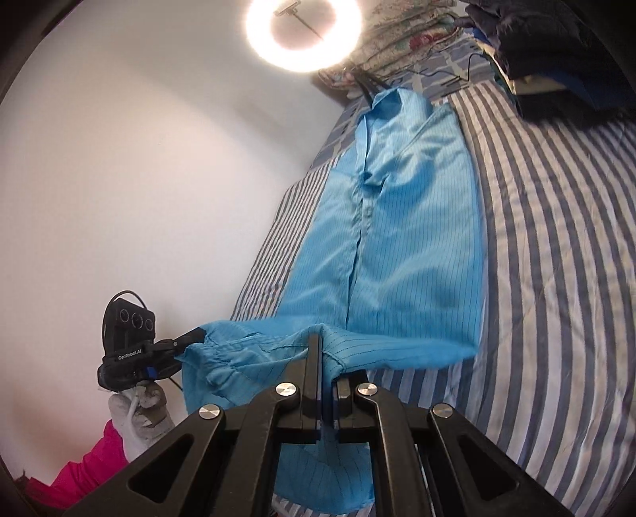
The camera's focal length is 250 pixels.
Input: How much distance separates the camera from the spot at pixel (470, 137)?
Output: Close to 26.7 cm.
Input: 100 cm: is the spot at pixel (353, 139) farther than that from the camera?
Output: No.
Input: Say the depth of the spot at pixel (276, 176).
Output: It's 79.4 cm away.
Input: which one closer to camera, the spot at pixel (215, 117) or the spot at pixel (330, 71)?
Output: Going with the spot at pixel (215, 117).
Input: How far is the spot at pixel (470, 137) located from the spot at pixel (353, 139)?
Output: Around 44.7 cm, point to point.
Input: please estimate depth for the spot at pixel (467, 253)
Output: It's 18.8 cm away.
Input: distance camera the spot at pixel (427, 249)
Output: About 22.8 cm from the camera.
